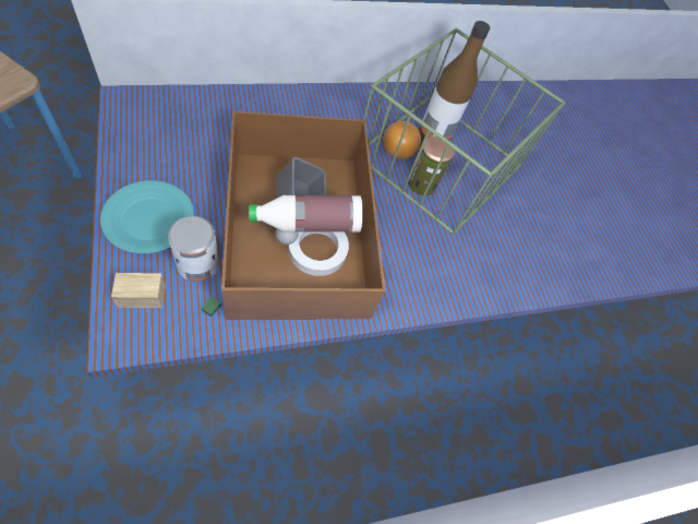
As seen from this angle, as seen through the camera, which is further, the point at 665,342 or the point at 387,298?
the point at 665,342

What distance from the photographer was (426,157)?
0.957 metres

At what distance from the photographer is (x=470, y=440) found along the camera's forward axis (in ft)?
5.410

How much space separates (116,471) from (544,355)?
1528mm

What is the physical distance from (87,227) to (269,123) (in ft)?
3.906

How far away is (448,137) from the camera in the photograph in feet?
3.549

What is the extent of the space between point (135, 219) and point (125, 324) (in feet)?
0.685

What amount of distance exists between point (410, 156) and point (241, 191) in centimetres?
37.7

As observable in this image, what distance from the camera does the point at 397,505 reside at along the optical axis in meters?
1.512

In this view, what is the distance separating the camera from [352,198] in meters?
0.847

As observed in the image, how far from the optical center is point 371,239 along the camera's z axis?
0.877 m

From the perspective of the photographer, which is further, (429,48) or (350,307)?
(429,48)

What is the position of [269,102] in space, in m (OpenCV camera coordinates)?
(-0.183, -0.370, 1.115)

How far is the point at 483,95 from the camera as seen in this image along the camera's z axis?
125.0 cm

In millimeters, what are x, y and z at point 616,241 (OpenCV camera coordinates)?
(600, -45, 1080)

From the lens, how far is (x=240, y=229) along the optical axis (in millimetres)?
934

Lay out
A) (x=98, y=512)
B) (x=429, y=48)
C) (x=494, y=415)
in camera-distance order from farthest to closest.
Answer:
(x=494, y=415) > (x=98, y=512) > (x=429, y=48)
